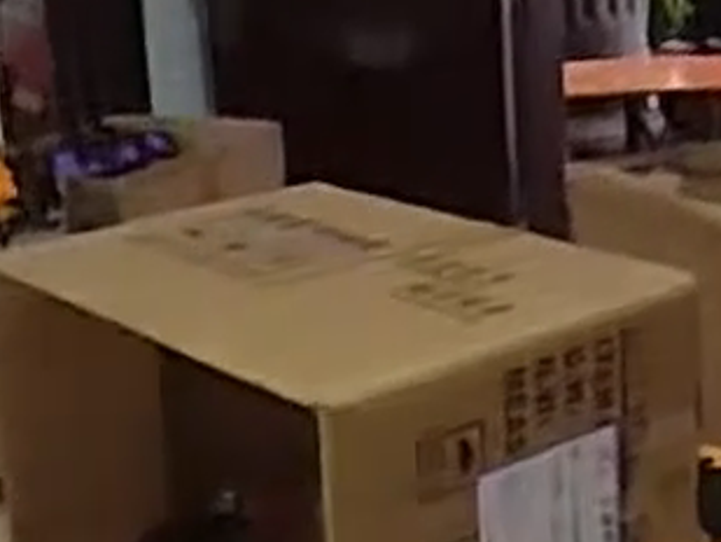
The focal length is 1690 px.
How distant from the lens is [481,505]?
2.905 feet

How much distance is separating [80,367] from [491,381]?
35.4 cm

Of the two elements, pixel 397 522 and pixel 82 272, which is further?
pixel 82 272

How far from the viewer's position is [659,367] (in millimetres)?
937

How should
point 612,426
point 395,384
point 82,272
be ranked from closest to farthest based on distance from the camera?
point 395,384 → point 612,426 → point 82,272

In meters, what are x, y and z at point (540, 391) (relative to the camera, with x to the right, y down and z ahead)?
(0.095, 0.063, 0.890)

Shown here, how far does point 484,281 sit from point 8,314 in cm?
34.2

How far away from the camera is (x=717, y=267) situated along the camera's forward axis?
1844 millimetres

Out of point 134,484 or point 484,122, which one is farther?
point 484,122

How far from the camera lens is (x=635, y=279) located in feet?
3.099

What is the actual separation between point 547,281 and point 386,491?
0.533 ft

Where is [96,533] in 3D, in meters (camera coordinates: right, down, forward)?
(-0.177, 0.176, 1.131)

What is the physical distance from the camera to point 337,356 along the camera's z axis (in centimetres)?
87.5

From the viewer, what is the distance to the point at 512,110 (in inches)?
115.30

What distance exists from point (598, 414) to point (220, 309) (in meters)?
0.222

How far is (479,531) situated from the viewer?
890 mm

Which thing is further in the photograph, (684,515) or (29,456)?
(29,456)

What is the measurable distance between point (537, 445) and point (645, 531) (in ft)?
0.353

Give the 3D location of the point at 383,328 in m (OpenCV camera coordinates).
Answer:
(0.012, 0.030, 0.897)

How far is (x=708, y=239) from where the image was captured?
185.0 centimetres

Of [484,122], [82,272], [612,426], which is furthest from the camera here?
[484,122]

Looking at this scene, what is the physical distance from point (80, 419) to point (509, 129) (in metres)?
1.922

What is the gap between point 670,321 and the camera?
3.062 feet
